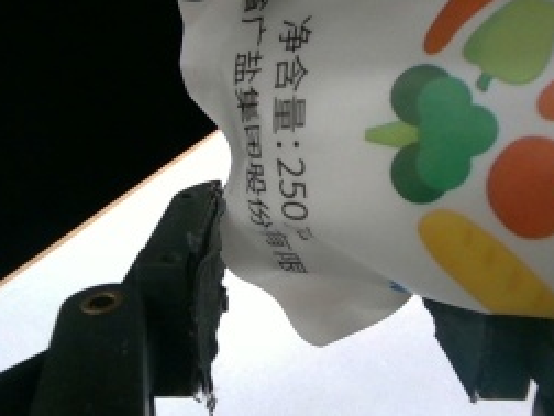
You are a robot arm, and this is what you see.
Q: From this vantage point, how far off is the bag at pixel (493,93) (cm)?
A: ~6.1 centimeters
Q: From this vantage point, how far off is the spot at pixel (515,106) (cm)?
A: ~6.0 centimeters
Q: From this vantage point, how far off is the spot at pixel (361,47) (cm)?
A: ~6.9 centimeters
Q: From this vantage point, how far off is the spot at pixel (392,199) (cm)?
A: ~7.1 centimeters
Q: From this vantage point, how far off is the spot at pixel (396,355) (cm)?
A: ~23.0 centimeters
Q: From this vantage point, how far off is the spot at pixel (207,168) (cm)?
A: ~48.3 centimeters
